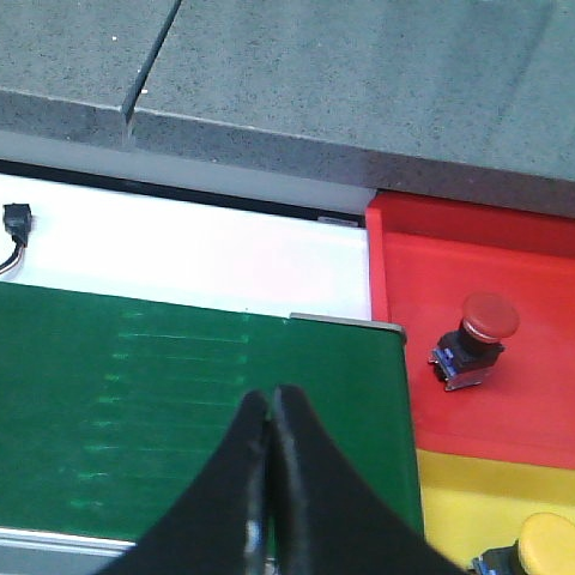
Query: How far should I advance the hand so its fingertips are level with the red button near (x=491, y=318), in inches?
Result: 10.5 in in the pointing direction.
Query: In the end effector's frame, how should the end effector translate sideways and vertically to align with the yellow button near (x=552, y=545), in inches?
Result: It's 5.5 in to the right and 6.5 in down.
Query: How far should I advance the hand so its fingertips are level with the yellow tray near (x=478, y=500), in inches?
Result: 8.5 in in the pointing direction.
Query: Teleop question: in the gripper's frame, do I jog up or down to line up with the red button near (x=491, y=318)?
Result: To aim directly at the red button near (x=491, y=318), the end effector must shift, in its own frame, down.
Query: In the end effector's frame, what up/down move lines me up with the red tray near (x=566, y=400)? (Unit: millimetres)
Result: The up/down move of the end effector in its own frame that lines it up with the red tray near (x=566, y=400) is 178 mm down.
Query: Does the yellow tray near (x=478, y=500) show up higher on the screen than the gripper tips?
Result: No.
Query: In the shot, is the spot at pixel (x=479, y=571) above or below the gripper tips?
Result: In the shot, the spot at pixel (x=479, y=571) is below the gripper tips.
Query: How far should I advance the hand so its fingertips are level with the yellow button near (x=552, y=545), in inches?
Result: 5.4 in in the pointing direction.
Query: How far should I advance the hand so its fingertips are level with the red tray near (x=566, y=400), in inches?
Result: 11.5 in in the pointing direction.
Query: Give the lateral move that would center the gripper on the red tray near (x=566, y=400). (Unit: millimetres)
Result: I'd say 221 mm to the right.
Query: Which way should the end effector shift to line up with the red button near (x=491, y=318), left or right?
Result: Right, judging by the image.
